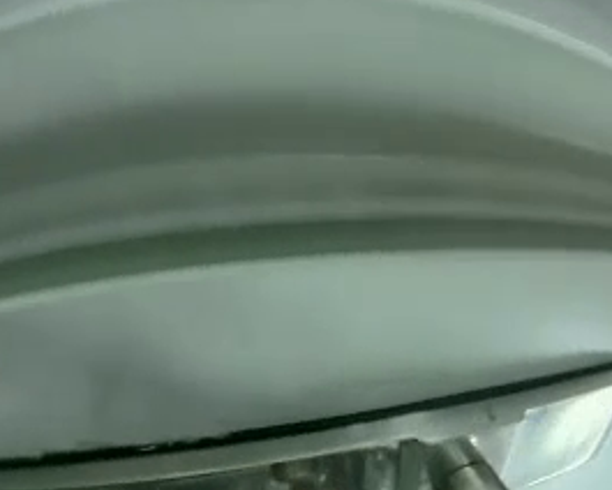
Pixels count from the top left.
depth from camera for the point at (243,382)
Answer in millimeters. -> 108 mm
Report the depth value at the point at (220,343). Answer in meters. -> 0.105 m
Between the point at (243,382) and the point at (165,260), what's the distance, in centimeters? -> 4.6 cm
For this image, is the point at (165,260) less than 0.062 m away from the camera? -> no
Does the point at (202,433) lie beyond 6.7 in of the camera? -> no
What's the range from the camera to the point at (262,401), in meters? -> 0.109 m
